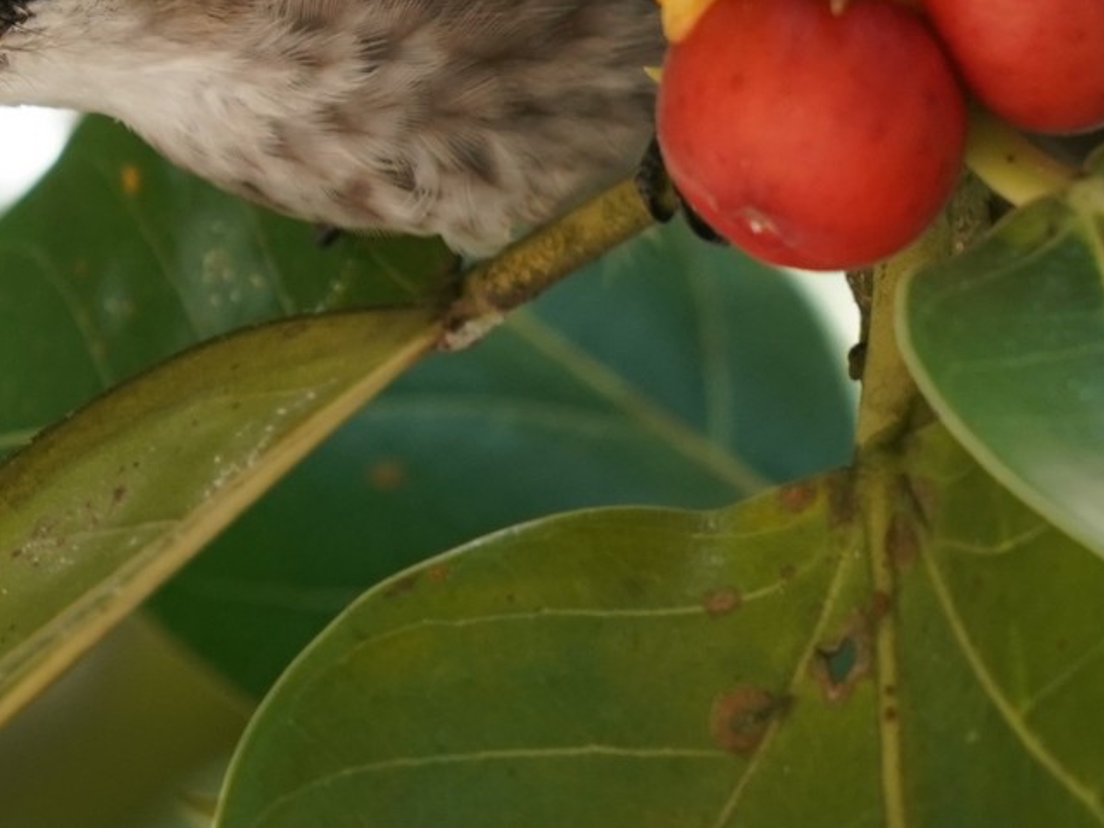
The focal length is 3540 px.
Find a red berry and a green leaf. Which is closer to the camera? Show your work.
Red berry: pixel (809, 123), depth: about 27.6 cm
Green leaf: pixel (773, 675), depth: about 33.0 cm
Comparison: 27.6 < 33.0
Closer: red berry
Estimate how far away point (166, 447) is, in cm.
35.5
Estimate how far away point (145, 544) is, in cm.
35.5
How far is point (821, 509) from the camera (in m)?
0.329
